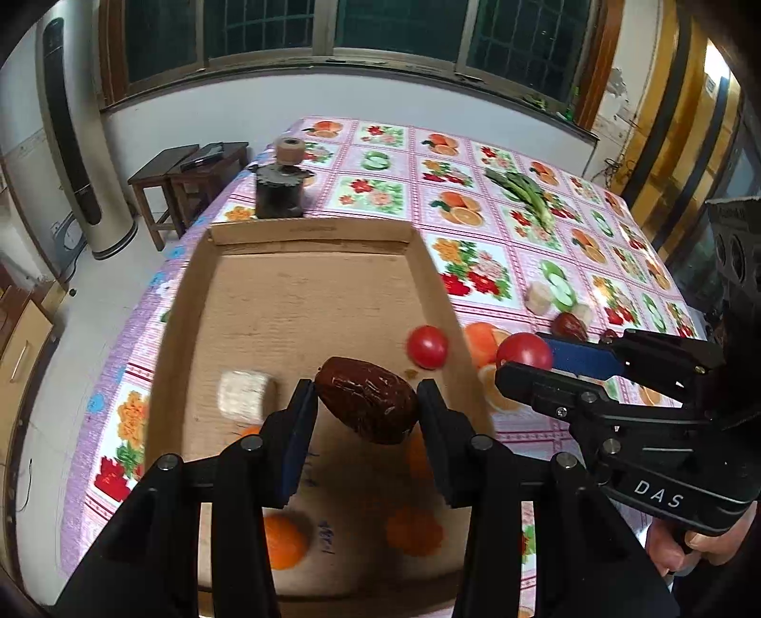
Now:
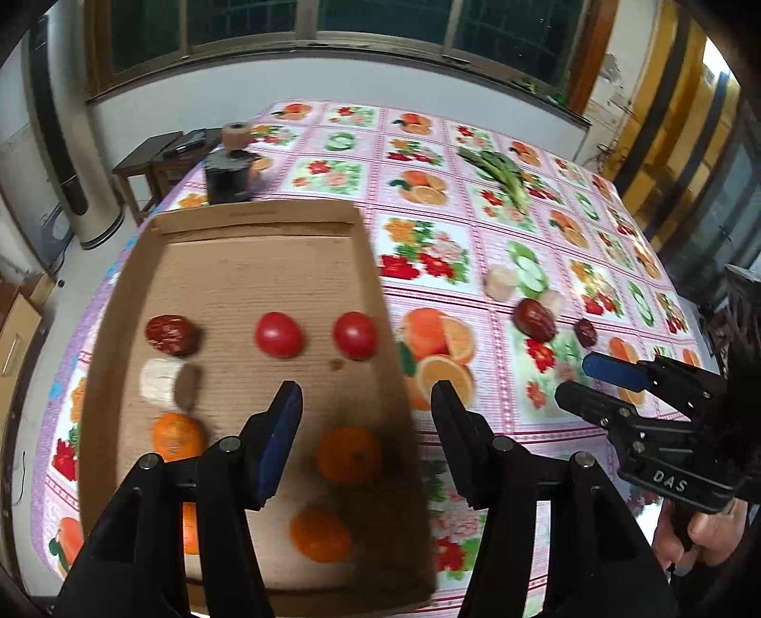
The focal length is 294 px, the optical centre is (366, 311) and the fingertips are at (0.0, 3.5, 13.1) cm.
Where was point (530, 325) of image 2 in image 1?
[568, 336]
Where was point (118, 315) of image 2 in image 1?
[179, 326]
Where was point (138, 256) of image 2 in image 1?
[196, 266]
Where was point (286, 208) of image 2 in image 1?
[346, 225]
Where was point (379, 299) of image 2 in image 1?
[449, 314]
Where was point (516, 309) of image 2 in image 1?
[553, 322]
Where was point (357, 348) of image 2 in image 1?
[433, 359]
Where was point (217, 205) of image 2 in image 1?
[277, 219]
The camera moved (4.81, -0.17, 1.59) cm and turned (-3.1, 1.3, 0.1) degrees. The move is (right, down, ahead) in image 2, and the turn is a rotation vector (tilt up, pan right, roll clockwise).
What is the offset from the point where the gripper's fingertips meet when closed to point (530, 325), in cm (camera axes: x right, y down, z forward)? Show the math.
In image 1: (568, 336)
Lens distortion: too large to triangulate
Depth ≈ 22.6 cm
Right of the camera ≈ 14.3 cm
Down from the camera ≈ 1.2 cm
Offset = (right, down, depth) - fingertips = (14.3, 1.2, 22.6) - (0.0, 3.5, 13.1) = (14.3, -2.3, 9.5) cm
Between the fingers? no
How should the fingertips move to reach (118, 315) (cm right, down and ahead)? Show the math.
In image 1: (179, 326)
Lens distortion: too large to triangulate
Depth ≈ 16.7 cm
Right of the camera ≈ -19.1 cm
Down from the camera ≈ 0.3 cm
Offset = (right, down, depth) - fingertips = (-19.1, 0.3, 16.7) - (0.0, 3.5, 13.1) = (-19.1, -3.2, 3.6) cm
Between the fingers? no
